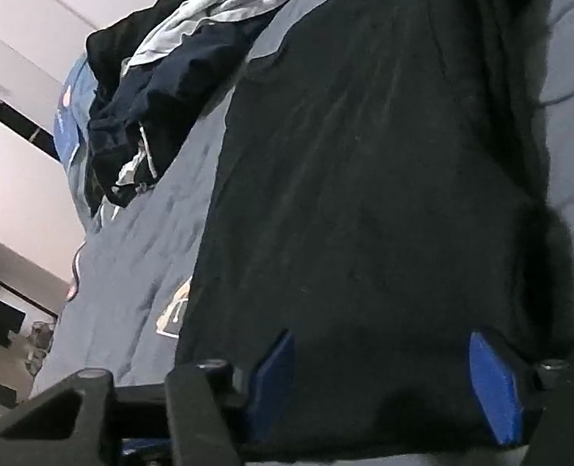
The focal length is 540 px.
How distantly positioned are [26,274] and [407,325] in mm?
2142

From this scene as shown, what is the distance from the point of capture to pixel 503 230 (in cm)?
16.1

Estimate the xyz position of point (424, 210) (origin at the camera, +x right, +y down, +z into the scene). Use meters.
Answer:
(0.051, -0.008, 0.197)

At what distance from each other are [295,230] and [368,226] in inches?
2.82

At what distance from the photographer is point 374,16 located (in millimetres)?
311

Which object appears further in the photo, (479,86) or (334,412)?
(479,86)

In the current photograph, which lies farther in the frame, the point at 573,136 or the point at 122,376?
the point at 122,376

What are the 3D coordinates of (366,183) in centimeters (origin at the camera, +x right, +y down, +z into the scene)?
(3.4, -2.1, 23.3)

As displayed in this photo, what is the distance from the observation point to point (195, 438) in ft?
0.246

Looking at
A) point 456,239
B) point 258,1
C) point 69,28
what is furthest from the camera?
point 69,28

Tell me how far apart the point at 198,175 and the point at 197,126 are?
4.85 inches

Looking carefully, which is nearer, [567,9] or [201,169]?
[567,9]

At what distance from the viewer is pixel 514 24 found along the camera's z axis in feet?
0.802

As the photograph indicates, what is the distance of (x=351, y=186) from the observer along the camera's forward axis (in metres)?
0.247

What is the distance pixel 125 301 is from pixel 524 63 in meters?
0.429

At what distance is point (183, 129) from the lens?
66.0cm

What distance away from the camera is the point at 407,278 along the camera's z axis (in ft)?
0.594

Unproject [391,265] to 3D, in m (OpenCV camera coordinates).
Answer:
(0.037, 0.011, 0.190)

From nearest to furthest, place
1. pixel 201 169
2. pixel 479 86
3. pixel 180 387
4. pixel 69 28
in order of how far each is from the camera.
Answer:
1. pixel 180 387
2. pixel 479 86
3. pixel 201 169
4. pixel 69 28

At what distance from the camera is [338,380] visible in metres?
0.184

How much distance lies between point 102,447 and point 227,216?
0.953 ft

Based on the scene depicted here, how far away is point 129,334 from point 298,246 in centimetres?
26.5

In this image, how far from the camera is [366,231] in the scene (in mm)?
211
